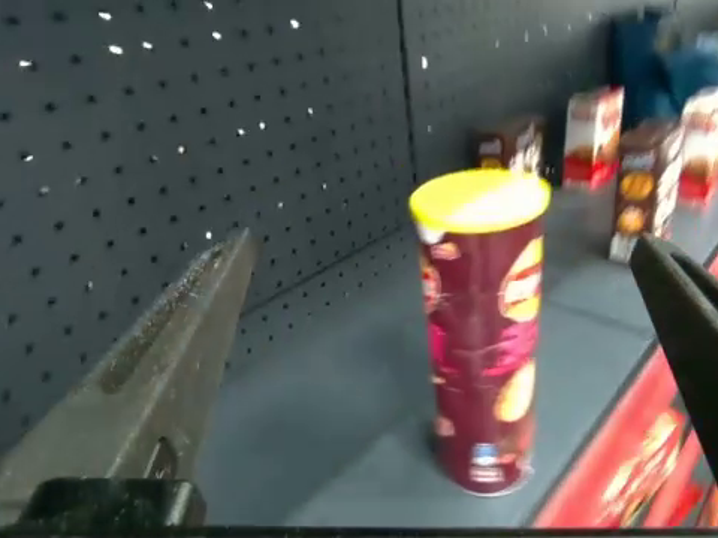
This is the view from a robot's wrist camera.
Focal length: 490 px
closer to camera (the surface at column 709, row 69 vs the can at column 486, row 331): the can at column 486, row 331
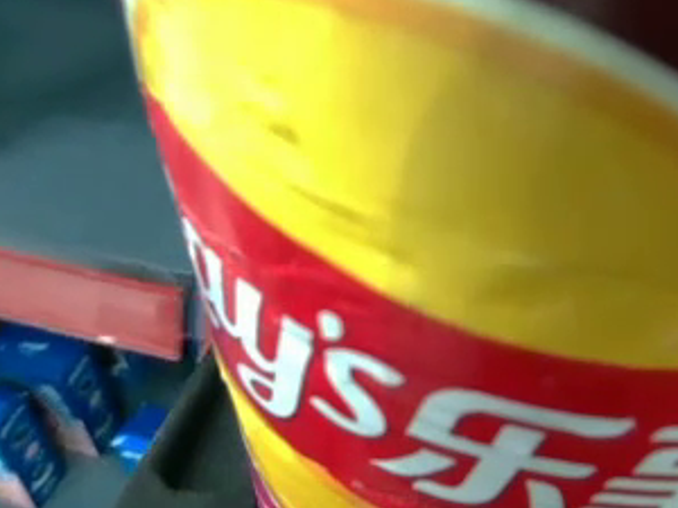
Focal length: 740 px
closer to camera (the surface at column 188, row 317 vs the surface at column 28, row 102): the surface at column 188, row 317
